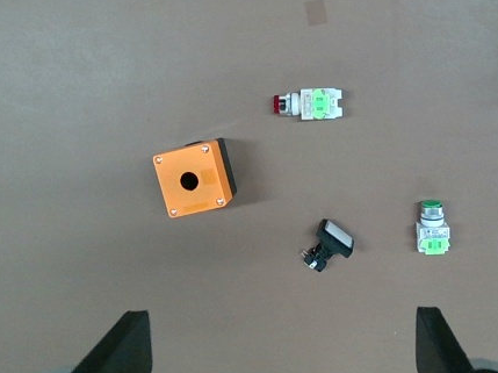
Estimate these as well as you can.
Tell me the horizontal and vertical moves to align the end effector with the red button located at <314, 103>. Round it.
Right by 1 centimetre and up by 8 centimetres.
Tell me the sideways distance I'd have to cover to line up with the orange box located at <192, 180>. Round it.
Left by 13 centimetres.
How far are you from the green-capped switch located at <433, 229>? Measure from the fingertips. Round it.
Around 42 centimetres.
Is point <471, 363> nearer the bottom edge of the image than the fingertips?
Yep.
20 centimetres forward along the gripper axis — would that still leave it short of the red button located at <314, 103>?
Yep.
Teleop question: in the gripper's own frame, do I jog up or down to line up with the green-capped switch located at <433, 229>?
It's down in the gripper's frame.
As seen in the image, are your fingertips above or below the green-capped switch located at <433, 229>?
In the image, the fingertips are below the green-capped switch located at <433, 229>.
